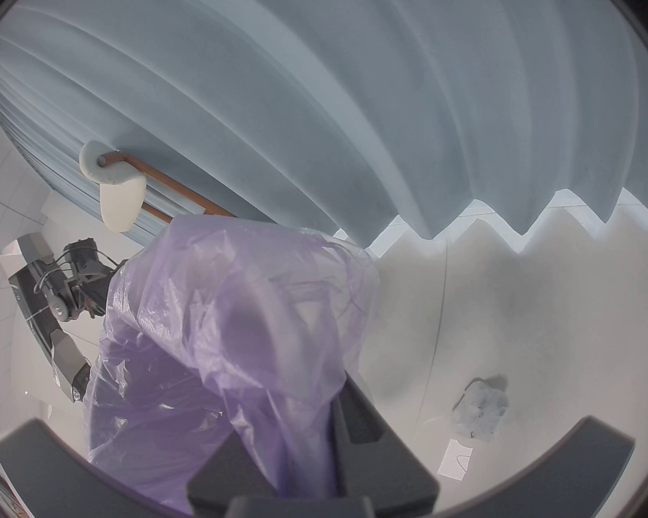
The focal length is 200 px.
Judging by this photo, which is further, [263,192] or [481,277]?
[263,192]

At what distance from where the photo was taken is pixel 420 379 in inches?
12.92

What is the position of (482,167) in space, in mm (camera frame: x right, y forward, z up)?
(307, 306, 176)

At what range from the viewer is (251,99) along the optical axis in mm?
269

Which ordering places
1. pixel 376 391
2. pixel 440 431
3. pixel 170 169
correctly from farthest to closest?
pixel 170 169
pixel 376 391
pixel 440 431

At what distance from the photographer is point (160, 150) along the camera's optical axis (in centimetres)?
44.3

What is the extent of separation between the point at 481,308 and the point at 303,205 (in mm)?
515

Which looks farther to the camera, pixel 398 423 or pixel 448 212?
pixel 448 212

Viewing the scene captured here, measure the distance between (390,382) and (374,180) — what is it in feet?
1.440

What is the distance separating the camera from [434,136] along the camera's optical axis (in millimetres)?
264

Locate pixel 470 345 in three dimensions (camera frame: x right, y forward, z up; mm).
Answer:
(272, 302, -157)

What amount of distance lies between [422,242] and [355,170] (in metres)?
0.238

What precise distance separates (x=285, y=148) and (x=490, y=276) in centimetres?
46.5

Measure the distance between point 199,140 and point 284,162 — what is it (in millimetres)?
248

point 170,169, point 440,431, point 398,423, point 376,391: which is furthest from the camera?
point 170,169

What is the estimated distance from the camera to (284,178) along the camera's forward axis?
0.517 m

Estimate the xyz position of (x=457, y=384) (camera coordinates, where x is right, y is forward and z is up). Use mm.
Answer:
(243, 281, -221)

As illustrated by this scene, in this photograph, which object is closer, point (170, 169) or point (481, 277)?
point (481, 277)

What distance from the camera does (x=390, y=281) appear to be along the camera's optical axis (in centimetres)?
48.2

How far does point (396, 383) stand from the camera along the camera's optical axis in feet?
1.159

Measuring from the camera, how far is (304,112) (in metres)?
0.308

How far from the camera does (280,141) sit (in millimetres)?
326

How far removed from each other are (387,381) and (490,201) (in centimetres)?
44.0
